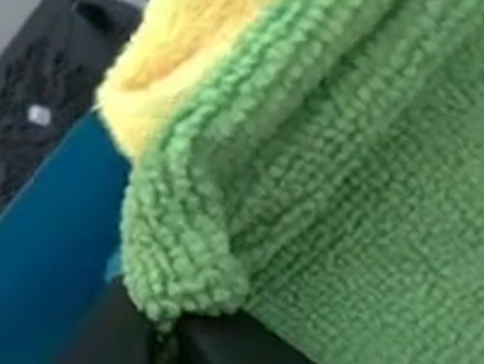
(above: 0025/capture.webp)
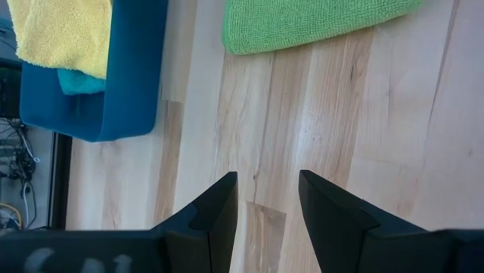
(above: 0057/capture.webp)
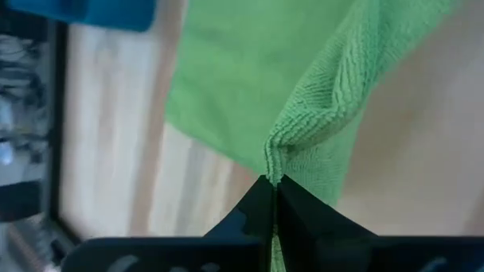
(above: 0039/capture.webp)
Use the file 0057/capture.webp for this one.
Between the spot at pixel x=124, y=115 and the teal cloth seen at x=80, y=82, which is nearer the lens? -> the spot at pixel x=124, y=115
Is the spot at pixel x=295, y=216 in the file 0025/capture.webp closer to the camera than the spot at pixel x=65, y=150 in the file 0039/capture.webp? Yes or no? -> yes
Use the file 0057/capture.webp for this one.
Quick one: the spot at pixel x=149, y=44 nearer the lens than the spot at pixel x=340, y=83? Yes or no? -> no
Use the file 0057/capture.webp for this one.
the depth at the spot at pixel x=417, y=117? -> 16.6 cm
